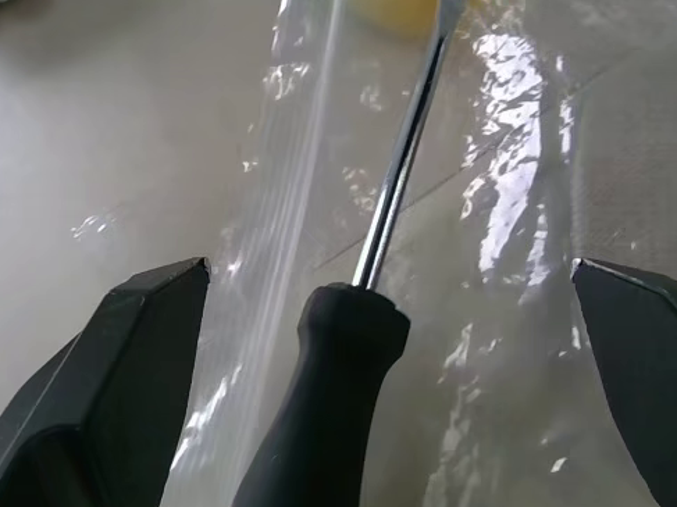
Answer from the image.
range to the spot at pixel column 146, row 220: 15.6 cm
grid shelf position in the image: no grid shelf in view
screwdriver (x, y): column 327, row 404
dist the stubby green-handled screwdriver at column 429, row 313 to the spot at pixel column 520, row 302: not in the image
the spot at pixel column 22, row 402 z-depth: 6.1 cm
